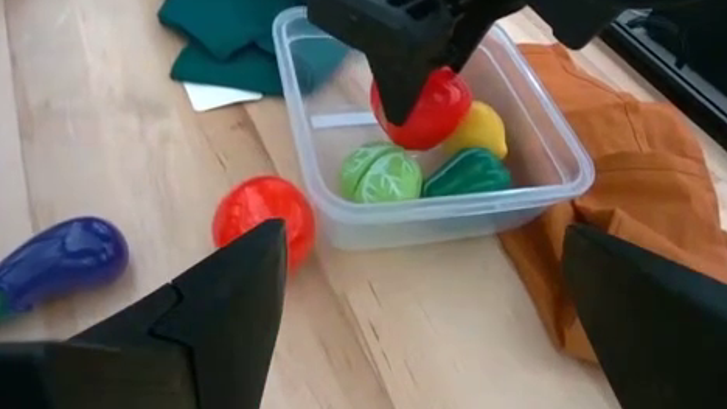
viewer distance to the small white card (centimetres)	35.9
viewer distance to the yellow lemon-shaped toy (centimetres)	33.7
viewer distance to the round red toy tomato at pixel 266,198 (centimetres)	26.4
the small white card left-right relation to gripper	left
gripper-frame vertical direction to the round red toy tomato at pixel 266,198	down
